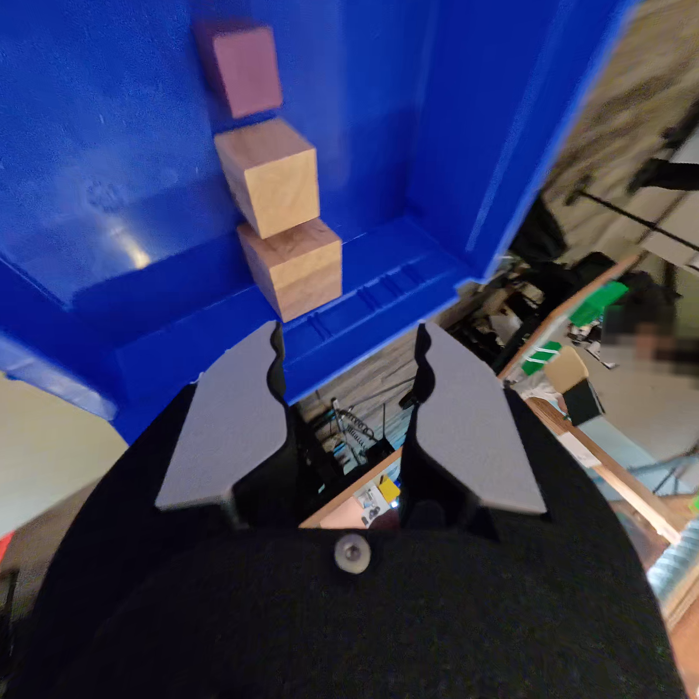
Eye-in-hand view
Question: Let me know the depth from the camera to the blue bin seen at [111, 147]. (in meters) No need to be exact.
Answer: 0.14 meters

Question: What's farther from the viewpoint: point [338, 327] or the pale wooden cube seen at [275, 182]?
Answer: point [338, 327]

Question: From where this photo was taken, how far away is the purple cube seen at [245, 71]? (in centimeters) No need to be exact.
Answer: 13 centimeters

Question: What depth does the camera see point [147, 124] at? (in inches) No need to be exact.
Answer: 5 inches

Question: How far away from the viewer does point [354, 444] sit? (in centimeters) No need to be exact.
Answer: 335 centimeters

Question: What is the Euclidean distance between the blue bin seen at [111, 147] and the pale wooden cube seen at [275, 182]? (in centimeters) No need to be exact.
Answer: 7 centimeters

